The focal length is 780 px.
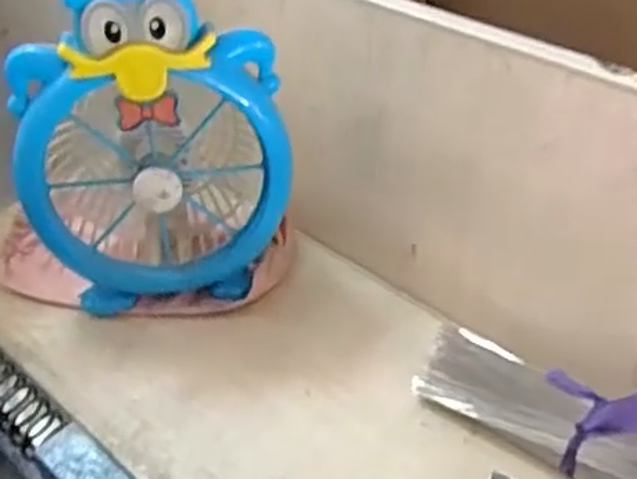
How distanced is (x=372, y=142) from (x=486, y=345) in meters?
0.200

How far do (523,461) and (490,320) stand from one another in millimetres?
132

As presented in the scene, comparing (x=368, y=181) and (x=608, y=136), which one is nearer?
(x=608, y=136)

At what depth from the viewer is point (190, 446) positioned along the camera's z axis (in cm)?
60.4

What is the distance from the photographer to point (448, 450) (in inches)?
23.69

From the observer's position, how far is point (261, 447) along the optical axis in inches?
23.93

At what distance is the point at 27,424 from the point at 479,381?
1.135ft

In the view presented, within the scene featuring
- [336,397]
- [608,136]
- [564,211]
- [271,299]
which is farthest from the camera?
[271,299]

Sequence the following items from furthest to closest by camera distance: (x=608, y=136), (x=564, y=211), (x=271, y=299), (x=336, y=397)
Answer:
(x=271, y=299) > (x=336, y=397) > (x=564, y=211) > (x=608, y=136)

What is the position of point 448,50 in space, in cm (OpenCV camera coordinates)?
(9.6, -13.9, 58.6)

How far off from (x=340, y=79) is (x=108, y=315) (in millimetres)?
298

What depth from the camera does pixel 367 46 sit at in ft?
2.106

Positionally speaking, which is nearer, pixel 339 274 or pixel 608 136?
pixel 608 136

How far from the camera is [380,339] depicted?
690mm

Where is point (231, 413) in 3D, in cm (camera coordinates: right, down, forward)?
(-7.2, 14.3, 63.3)

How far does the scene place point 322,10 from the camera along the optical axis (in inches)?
26.15

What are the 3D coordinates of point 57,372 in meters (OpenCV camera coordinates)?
(-0.226, 0.116, 0.661)

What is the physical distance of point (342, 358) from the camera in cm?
67.9

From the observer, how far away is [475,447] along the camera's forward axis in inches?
23.69

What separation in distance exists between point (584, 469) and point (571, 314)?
0.407 ft

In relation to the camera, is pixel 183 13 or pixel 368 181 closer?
pixel 183 13

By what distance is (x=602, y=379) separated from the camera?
2.053 feet

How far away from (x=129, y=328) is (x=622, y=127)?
1.447 feet
